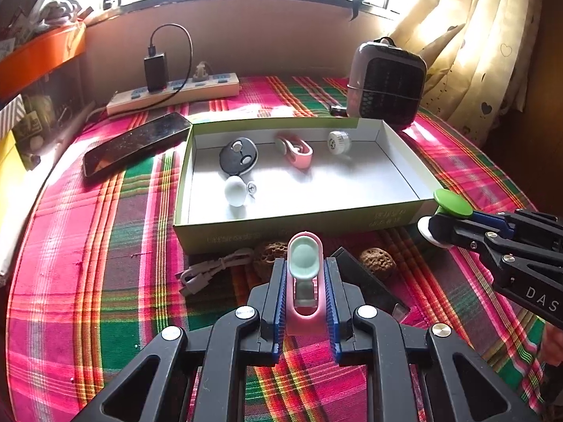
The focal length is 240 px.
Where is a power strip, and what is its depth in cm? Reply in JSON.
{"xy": [219, 85], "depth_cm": 37.0}
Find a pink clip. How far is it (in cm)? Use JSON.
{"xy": [304, 318], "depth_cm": 9.2}
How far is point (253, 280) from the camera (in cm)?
16.5
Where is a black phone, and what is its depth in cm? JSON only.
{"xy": [162, 133], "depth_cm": 26.6}
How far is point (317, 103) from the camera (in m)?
0.407
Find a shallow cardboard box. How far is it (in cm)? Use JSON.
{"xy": [379, 185], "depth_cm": 25.7}
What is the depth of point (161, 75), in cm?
33.2
